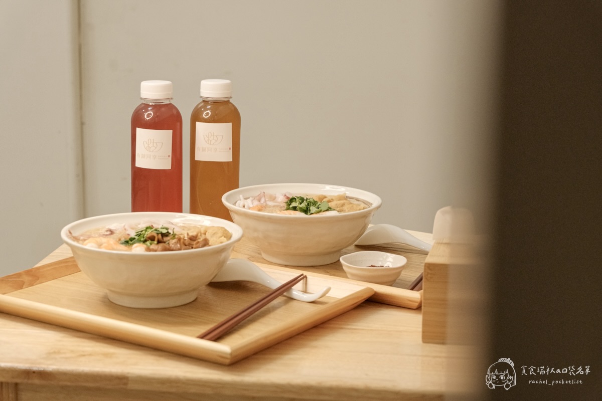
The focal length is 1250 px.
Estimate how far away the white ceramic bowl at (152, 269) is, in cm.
133.2
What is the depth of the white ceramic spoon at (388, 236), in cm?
156.4
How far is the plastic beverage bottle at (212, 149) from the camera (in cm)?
163.5
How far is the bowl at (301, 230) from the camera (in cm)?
151.2
